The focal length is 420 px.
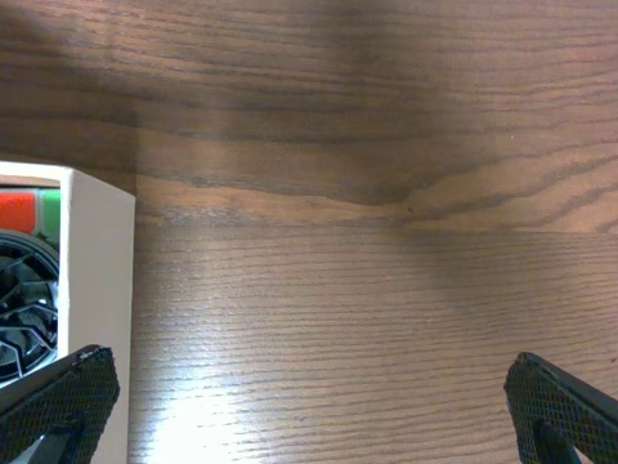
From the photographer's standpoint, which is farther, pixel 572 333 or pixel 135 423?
pixel 572 333

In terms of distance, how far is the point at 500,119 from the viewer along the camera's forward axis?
267 mm

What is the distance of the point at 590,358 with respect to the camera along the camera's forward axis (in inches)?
11.02

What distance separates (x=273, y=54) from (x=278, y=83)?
0.053 ft

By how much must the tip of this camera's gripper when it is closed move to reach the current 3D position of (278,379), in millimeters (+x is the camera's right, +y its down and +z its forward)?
(-16, 48, 139)

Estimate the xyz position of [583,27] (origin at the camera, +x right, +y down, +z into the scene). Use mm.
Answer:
(188, -140, 283)

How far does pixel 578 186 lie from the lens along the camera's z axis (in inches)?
11.01

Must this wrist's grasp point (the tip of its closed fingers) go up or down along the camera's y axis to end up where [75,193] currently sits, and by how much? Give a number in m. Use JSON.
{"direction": "up", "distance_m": 0.046}

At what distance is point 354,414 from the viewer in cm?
24.3

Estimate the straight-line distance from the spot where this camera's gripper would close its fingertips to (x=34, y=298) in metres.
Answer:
0.098

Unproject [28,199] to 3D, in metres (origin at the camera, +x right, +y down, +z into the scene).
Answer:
(-0.105, -0.012, 0.154)

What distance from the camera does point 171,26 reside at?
8.76 inches

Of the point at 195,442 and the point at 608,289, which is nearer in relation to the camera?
the point at 195,442

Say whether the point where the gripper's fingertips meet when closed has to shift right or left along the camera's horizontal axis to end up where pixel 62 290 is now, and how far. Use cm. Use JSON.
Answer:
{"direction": "left", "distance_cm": 6.9}

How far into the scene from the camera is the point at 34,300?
13.4 cm

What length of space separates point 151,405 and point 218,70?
18.3 centimetres

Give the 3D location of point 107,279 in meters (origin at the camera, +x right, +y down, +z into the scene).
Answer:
(-0.079, 0.018, 0.163)

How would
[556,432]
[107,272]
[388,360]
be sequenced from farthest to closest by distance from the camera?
[388,360], [107,272], [556,432]

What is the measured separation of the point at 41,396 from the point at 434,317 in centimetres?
22.3

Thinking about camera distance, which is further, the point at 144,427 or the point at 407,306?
the point at 407,306

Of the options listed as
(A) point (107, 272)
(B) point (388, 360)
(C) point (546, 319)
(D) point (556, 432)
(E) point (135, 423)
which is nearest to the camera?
(D) point (556, 432)

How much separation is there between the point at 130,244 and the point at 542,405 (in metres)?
0.190

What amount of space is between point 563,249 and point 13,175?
0.300m

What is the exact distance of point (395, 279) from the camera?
0.819ft

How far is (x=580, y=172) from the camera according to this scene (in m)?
0.280

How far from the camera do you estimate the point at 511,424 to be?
266 mm

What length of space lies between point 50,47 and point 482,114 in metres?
0.248
